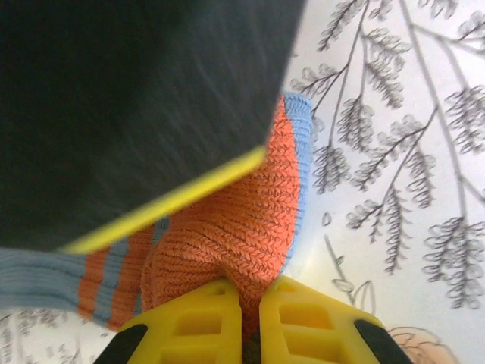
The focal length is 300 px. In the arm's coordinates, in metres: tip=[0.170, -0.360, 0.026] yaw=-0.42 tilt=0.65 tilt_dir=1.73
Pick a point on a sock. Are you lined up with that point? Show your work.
Sock: at (238, 233)
Spot straight below the gripper: (262, 282)
Offset right in the image ≈ 0.002 m
Offset up in the image ≈ 0.020 m
Image right, in the arm's axes = (cos(yaw), sin(yaw)) = (cos(-0.42), sin(-0.42)) = (0.913, -0.408)
Image up, in the arm's axes = (-sin(yaw), cos(yaw)) = (0.408, 0.913)
Move = offset right * image right + offset up * image up = 0.002 * (0.913, -0.408) + 0.020 * (0.408, 0.913) = (0.010, 0.017) m
Goal = tip + move = (0.170, -0.360) + (0.010, 0.017) = (0.180, -0.343) m
Distance to move = sqrt(0.010^2 + 0.017^2) = 0.01972 m
Lined up (within 0.02 m)? 0.01972 < 0.02, so yes
